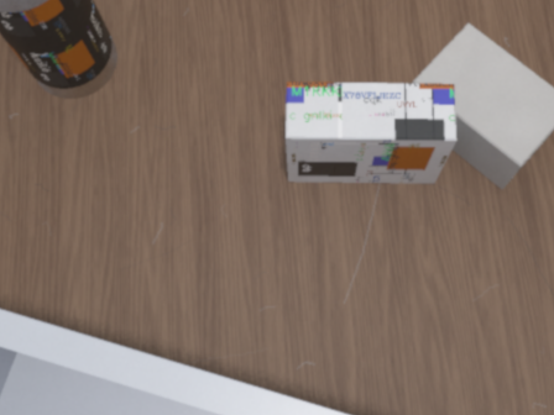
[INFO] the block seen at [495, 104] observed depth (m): 0.43
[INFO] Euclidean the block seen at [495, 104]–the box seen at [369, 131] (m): 0.08
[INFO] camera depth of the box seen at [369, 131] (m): 0.39
